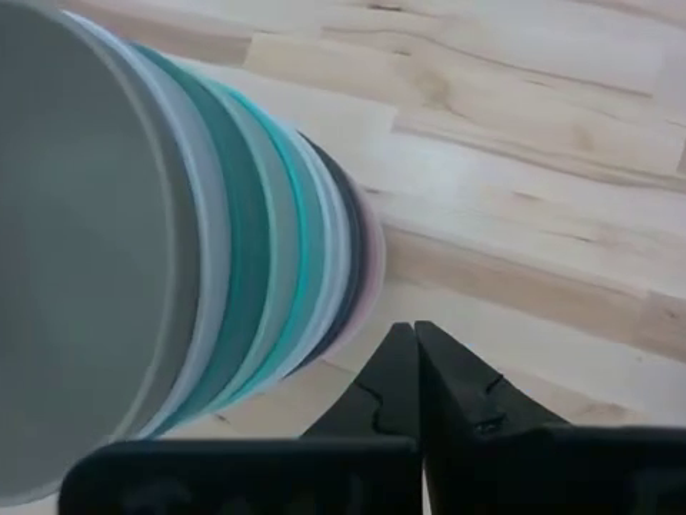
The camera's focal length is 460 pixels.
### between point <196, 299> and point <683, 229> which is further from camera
point <683, 229>

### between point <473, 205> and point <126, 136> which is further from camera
point <473, 205>

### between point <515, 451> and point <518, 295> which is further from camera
point <518, 295>

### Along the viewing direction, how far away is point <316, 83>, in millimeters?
403

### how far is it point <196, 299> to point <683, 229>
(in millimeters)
351

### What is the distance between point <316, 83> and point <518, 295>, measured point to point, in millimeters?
244

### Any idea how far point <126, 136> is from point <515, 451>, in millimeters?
115

